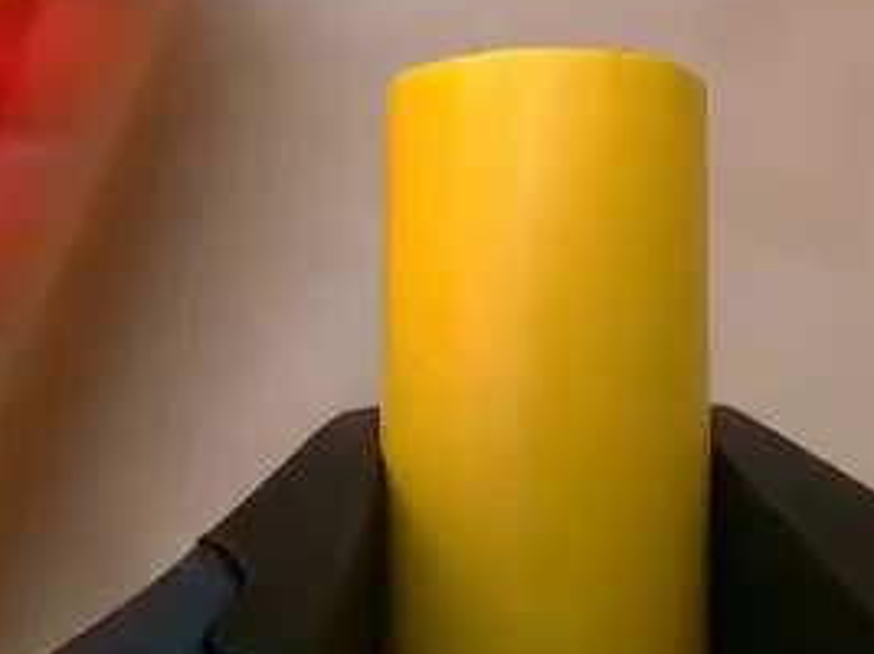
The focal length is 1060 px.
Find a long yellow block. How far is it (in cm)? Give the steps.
Position in the image: (548, 387)
Edge pixels: (384, 428), (705, 428)
Span in the image = 705 - 384 = 321 px
Real span: about 2.6 cm
Distance = focal length * real span / span in the image = 1060 * 2.6 / 321 = 8.6 cm
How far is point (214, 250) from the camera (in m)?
0.214
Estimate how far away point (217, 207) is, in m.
0.215
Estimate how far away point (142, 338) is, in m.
0.211
